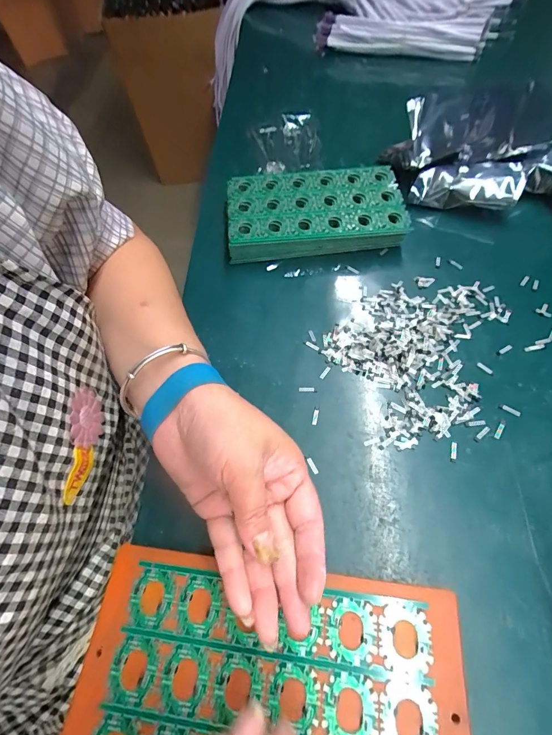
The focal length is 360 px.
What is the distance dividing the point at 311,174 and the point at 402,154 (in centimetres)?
13.6

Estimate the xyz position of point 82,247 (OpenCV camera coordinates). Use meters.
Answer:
(-0.138, -0.086, 0.259)

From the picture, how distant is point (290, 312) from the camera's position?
1.287ft

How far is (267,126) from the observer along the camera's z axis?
57.4 centimetres

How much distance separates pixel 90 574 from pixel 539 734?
1.015 feet

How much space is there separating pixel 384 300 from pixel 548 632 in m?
0.297

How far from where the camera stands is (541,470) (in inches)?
11.59

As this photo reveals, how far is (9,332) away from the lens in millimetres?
190

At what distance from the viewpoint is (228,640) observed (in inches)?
9.35

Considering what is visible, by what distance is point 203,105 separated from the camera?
4.161 feet

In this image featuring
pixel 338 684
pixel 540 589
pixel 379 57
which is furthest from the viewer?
pixel 379 57

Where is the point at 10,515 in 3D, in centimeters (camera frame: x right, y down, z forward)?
(-13.1, 7.3, 18.1)

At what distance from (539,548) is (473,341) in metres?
0.184

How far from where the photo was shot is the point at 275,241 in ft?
1.337

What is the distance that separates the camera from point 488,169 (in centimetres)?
43.8

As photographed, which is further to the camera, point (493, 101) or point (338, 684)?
point (493, 101)

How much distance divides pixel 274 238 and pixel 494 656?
39.8 cm

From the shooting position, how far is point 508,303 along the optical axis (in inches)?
15.01

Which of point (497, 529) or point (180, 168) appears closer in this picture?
point (497, 529)

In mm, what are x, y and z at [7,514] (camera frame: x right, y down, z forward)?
(-132, 72, 179)

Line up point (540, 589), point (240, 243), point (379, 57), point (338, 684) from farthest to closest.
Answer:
1. point (379, 57)
2. point (240, 243)
3. point (540, 589)
4. point (338, 684)

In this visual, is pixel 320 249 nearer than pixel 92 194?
No

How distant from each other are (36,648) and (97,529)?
0.082 m
